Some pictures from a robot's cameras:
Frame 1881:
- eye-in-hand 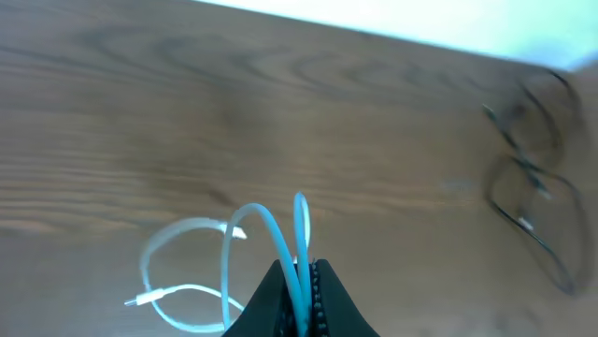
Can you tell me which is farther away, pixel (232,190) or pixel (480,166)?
Pixel (480,166)
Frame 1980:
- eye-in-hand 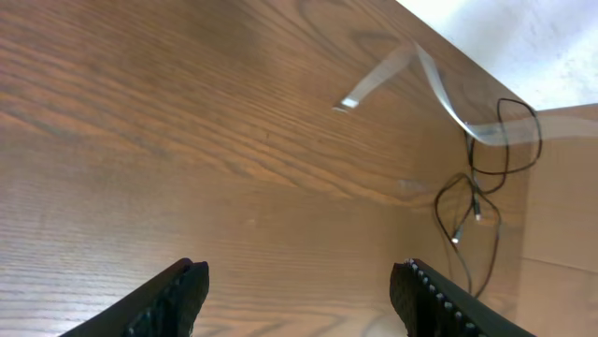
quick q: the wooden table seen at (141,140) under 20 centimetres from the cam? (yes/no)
No
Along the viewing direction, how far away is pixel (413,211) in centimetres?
55.1 centimetres
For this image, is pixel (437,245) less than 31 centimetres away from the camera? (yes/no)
No
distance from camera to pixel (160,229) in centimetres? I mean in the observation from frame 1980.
31.9 centimetres
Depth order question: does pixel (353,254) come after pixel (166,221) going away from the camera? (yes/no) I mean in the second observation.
Yes
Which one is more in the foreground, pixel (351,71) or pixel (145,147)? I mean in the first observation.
Pixel (145,147)
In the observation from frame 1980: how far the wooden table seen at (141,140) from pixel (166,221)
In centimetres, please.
8.9 centimetres
